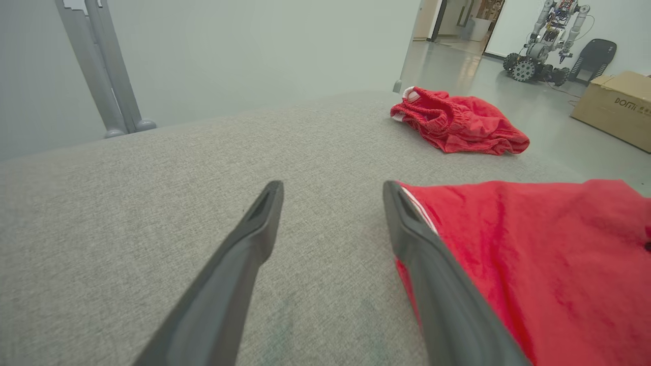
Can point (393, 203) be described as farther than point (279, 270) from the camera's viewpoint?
No

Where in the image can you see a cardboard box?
(615, 107)

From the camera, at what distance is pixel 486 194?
195 mm

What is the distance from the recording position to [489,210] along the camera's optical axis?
18.6 cm

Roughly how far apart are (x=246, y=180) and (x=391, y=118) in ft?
0.868

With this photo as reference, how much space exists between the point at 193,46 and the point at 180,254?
563mm

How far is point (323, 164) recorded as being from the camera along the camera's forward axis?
10.34 inches

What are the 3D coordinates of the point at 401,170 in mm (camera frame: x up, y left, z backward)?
(4, -83, -275)

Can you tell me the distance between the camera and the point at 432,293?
0.066m

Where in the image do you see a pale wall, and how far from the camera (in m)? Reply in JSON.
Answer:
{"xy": [254, 46], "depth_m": 0.634}

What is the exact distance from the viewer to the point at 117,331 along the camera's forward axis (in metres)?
0.120

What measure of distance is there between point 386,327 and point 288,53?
2.366ft

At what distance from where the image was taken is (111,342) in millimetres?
116

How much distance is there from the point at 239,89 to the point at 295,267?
62.4 centimetres

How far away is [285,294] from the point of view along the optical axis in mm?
148

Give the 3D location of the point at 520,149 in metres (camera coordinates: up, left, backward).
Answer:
(0.035, -0.275, -0.344)

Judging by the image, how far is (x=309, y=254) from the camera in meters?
0.173

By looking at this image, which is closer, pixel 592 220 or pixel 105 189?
pixel 592 220

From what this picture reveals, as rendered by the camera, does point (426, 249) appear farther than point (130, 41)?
No

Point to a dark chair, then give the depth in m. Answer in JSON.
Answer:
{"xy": [592, 56], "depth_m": 2.368}
